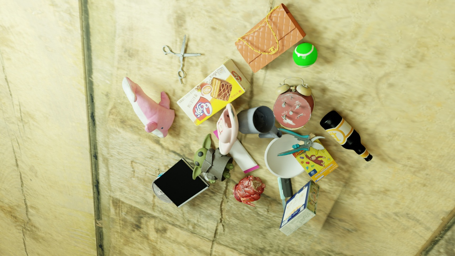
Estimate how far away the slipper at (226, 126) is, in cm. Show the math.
Edge pixels: (227, 104), (227, 154)
True size across the line of sight ~ 16.1 cm
Size in the image = 154 - 104 = 50 px
Focal length ~ 330 px
Distance = focal length * true size / size in the image = 330 * 16.1 / 50 = 106.3 cm
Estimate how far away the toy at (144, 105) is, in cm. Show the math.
Edge pixels: (128, 78), (159, 137)
True size across the line of sight ~ 23.2 cm
Size in the image = sqrt((159 - 128)**2 + (137 - 78)**2) = 67 px
Distance = focal length * true size / size in the image = 330 * 23.2 / 67 = 114.3 cm
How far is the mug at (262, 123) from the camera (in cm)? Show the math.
Edge pixels: (238, 130), (279, 130)
True size across the line of sight ~ 12.7 cm
Size in the image = 279 - 238 = 41 px
Distance = focal length * true size / size in the image = 330 * 12.7 / 41 = 102.2 cm
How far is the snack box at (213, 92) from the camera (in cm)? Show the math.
Edge pixels: (186, 114), (241, 72)
True size across the line of sight ~ 22.4 cm
Size in the image = sqrt((241 - 186)**2 + (114 - 72)**2) = 69 px
Distance = focal length * true size / size in the image = 330 * 22.4 / 69 = 107.1 cm
